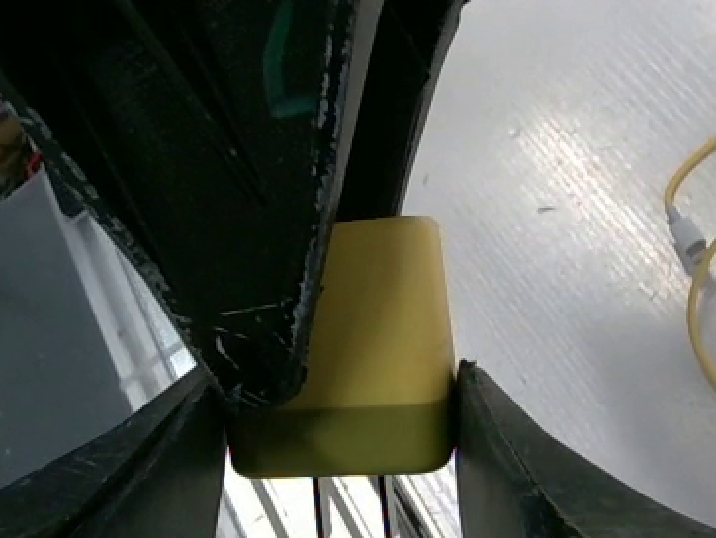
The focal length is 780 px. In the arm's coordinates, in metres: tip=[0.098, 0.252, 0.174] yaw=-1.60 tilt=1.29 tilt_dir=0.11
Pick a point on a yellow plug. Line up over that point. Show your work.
Yellow plug: at (366, 414)
Going straight down, the gripper lands at: (340, 383)
Offset right in the picture ≈ 0.011 m
Offset up in the picture ≈ -0.010 m
Picture right, in the arm's axes = (cos(yaw), sin(yaw)) = (cos(-1.60), sin(-1.60)) = (-0.029, -1.000)
Picture up, in the arm's axes = (-sin(yaw), cos(yaw)) = (1.000, -0.029)
Move = offset right · picture right + offset up · picture up = 0.011 · (-0.029, -1.000) + (-0.010) · (1.000, -0.029) = (-0.010, -0.011) m
New position = tip + move = (0.098, 0.252) + (-0.010, -0.011) = (0.088, 0.241) m
Length of the move = √((-0.010)² + (-0.011)²) = 0.015 m
Already lined up (within 0.02 m)? 0.015 < 0.02, so yes
